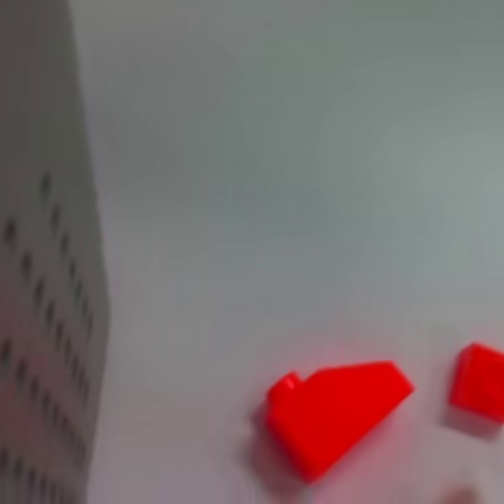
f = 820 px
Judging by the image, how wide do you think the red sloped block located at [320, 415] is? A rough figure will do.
2 cm.
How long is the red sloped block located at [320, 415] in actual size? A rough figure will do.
3 cm.
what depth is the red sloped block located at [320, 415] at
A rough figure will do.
20 cm.
